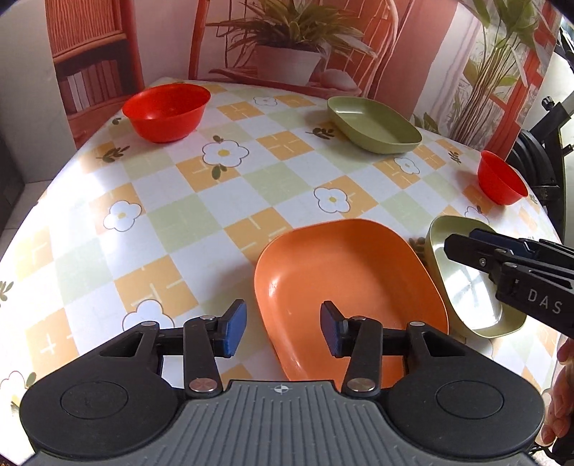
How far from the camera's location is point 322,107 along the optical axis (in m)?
0.43

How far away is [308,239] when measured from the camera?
226 millimetres

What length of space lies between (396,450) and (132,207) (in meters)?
0.28

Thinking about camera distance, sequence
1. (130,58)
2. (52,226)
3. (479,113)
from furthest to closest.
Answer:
1. (479,113)
2. (130,58)
3. (52,226)

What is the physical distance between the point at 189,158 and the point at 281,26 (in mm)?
364

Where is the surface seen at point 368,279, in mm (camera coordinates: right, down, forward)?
(77, 33, 230)

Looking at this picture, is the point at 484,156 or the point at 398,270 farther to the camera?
the point at 484,156

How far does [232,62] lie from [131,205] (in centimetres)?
42.2

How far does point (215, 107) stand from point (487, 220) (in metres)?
0.46

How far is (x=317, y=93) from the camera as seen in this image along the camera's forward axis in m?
0.54

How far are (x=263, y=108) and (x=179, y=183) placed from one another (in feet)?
0.69

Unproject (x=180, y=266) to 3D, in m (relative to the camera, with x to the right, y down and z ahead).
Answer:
(-0.086, 0.020, 0.217)

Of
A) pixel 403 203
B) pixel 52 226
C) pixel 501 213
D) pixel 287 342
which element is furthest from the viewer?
pixel 501 213

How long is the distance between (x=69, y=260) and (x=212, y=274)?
147 millimetres

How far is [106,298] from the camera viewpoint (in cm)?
18.6

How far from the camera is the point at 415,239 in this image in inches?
10.83

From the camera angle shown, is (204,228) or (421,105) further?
(421,105)

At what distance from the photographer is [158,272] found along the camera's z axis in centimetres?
21.0

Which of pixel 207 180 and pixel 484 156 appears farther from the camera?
pixel 484 156

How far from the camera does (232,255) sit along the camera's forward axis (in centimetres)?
23.1

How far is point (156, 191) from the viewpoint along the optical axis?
0.26 meters

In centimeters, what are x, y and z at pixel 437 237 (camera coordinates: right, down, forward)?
(16.9, -0.6, 25.9)

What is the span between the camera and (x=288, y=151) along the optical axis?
1.088 feet
